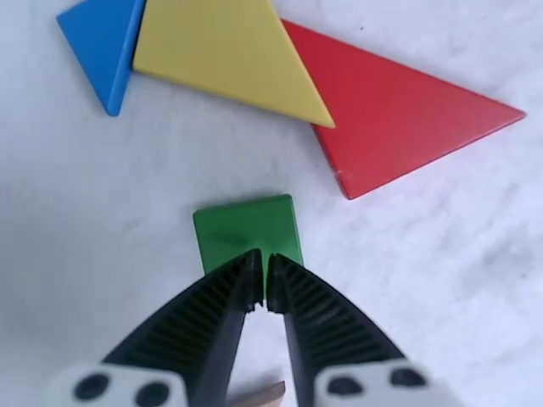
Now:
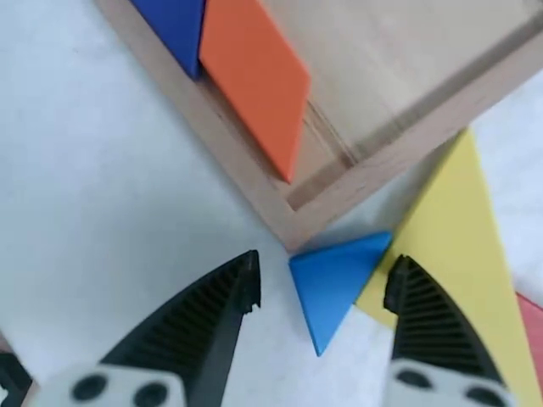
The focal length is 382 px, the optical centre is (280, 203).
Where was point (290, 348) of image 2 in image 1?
[99, 128]
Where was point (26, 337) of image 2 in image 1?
out of view
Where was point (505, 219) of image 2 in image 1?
out of view
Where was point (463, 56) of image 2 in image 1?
out of view
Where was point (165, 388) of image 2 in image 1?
on the gripper
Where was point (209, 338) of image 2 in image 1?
on the gripper
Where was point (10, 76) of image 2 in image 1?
out of view
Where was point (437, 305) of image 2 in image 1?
on the gripper
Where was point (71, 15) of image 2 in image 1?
out of view
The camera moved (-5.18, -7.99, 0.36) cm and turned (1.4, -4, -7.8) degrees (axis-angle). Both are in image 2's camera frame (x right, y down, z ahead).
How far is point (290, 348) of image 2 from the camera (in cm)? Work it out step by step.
Match in image 1: (99, 128)
Lens distortion: small
Corrected for the turn = (99, 128) rotated by (-1.4, 4, 7.8) degrees = (142, 118)
Shift in y = 118 − 348 = -230 px
Pixels from centre = 118 − 203 = -85 px
Depth = (focal length × move down − pixels from centre × move ahead) / shift = (382 × (-7.99) − (-85) × 0.36) / (-230) = (-3052.18 − (-30.6)) / (-230) = -3021.58 / (-230) = 13.1 cm
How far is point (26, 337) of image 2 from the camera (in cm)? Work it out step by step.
Match in image 1: out of view, so can't triangulate
Depth ≈ 13.1 cm
